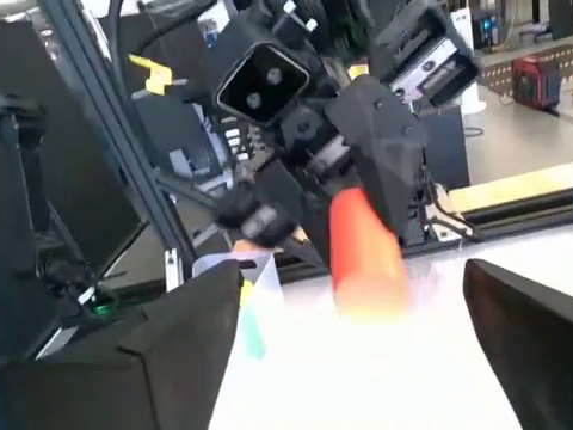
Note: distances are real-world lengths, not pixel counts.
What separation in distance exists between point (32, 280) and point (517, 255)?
30.66 inches

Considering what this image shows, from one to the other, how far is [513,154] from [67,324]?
283.6 cm

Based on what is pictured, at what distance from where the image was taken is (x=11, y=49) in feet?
7.85

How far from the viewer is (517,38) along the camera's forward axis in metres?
4.46

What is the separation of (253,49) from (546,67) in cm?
376.3

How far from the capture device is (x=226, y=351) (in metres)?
0.10

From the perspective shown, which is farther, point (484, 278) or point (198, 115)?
point (198, 115)

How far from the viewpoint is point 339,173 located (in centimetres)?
23.9

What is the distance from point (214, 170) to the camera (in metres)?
2.32

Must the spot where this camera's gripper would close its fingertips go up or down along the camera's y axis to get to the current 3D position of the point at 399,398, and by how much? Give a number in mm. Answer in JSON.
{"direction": "down", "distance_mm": 170}

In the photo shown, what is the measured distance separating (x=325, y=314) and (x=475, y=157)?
2.67m

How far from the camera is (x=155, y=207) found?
1.914ft

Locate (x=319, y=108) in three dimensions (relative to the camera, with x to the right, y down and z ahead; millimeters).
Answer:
(20, -64, 228)

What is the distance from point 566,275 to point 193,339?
52.7 cm

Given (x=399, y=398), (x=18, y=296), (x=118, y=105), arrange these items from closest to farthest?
(x=399, y=398) → (x=118, y=105) → (x=18, y=296)

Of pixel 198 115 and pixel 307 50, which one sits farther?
pixel 198 115

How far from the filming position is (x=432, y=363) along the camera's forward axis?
1.345 feet

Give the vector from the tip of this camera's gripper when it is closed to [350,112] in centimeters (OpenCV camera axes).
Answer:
(1.5, -7.0, 8.8)

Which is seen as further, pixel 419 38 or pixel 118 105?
pixel 118 105

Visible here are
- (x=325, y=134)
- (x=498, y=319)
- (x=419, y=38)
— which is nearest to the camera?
(x=498, y=319)

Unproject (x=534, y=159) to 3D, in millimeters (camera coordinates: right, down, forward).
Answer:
(1666, -374, 2471)

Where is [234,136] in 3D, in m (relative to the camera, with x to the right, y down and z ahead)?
(-0.268, -0.410, 2.038)

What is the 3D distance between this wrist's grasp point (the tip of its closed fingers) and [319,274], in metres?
0.52

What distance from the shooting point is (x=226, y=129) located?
2.05 m

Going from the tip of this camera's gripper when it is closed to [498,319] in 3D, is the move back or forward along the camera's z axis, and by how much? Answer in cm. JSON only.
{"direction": "back", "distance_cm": 2.3}

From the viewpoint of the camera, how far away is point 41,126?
2.076 ft

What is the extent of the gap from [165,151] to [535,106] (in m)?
3.08
